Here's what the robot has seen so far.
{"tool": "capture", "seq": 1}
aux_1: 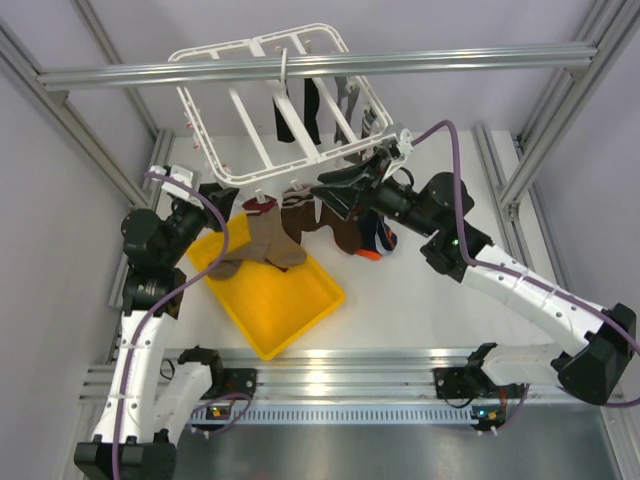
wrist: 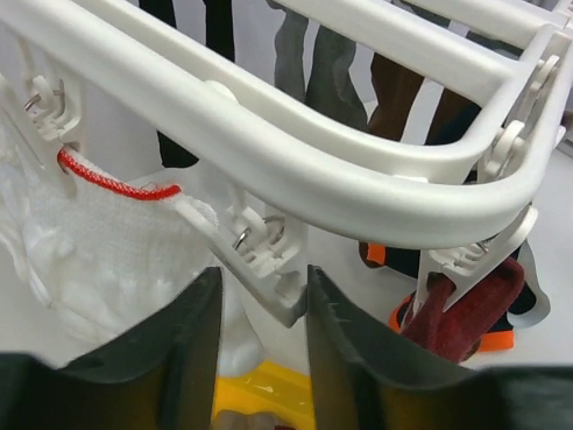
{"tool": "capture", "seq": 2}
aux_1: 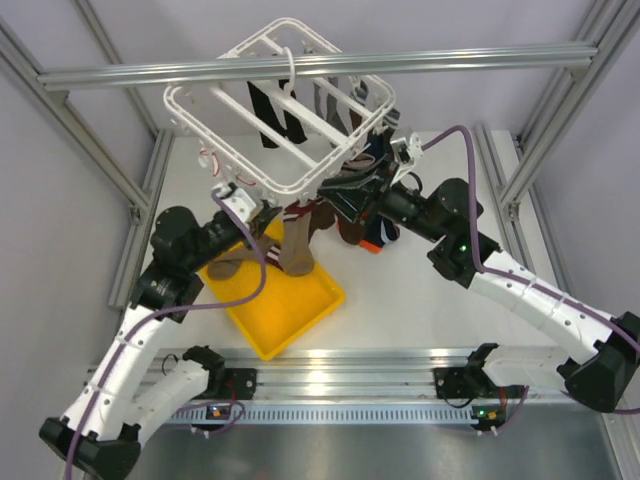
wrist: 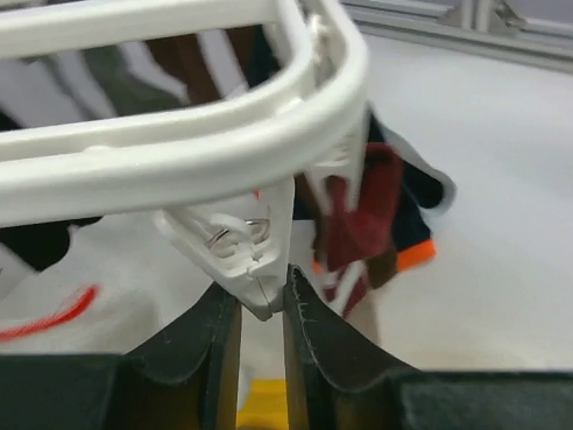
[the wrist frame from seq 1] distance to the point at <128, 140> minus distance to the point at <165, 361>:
566 mm.
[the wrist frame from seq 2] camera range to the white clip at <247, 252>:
118 mm.
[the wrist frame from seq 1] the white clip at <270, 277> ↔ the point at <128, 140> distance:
576 mm.
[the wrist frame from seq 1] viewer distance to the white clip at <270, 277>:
121 mm.
